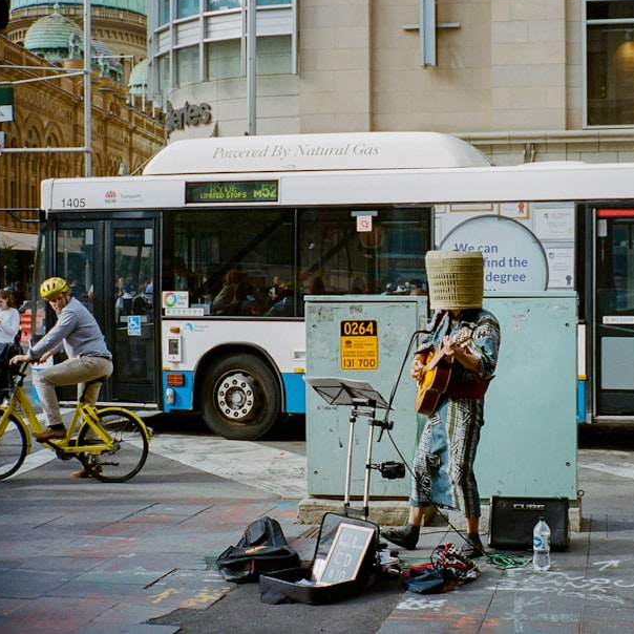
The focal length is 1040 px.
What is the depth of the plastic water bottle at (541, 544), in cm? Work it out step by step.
Endpoints: (541, 517), (541, 571)
Physical size ≈ 33.8 cm
Size in the image = 571 − 517 = 54 px
Distance from the camera = focal length × physical size / size in the image = 1040 × 33.8 / 54 = 651.0 cm
